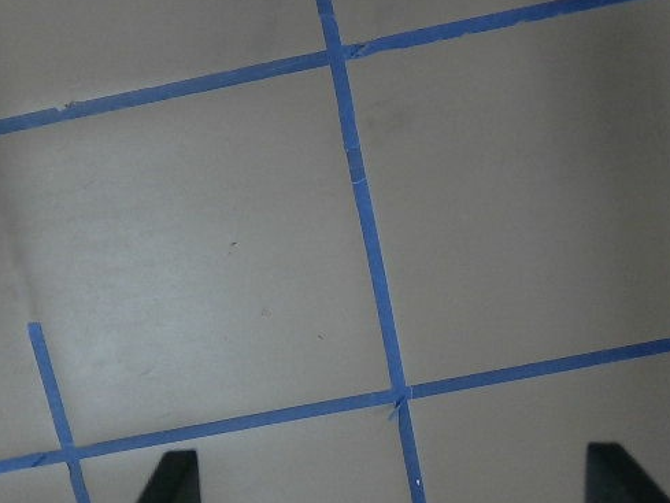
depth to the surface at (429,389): 46 cm
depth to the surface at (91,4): 42 cm
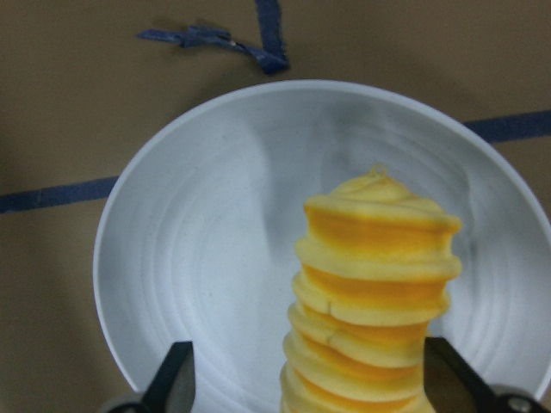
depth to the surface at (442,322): 19 cm
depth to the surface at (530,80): 15 cm
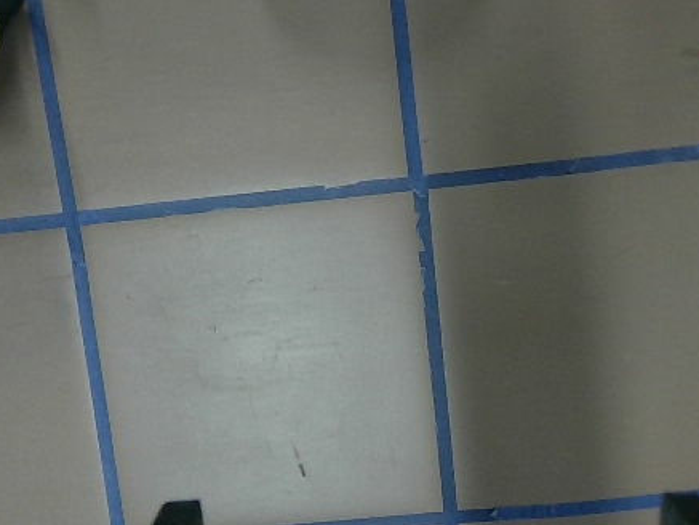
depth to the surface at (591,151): 50 cm
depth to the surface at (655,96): 50 cm
